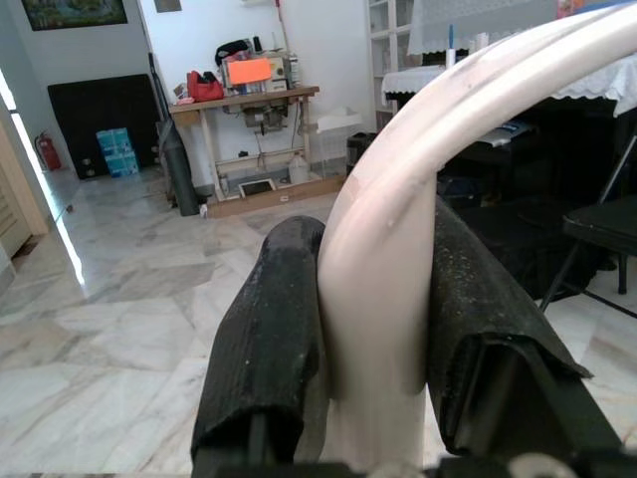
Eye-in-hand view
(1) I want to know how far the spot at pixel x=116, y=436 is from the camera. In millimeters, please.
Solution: That's 1031 mm.
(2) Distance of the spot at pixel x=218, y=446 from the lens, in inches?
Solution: The spot at pixel x=218, y=446 sits about 3 in away.
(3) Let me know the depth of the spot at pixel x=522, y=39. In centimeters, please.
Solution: The depth is 9 cm.
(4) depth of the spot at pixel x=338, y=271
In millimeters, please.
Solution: Around 66 mm.
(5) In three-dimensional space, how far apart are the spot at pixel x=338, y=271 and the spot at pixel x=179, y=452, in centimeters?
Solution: ~110 cm
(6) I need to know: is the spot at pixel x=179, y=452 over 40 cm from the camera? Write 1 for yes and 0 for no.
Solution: 1
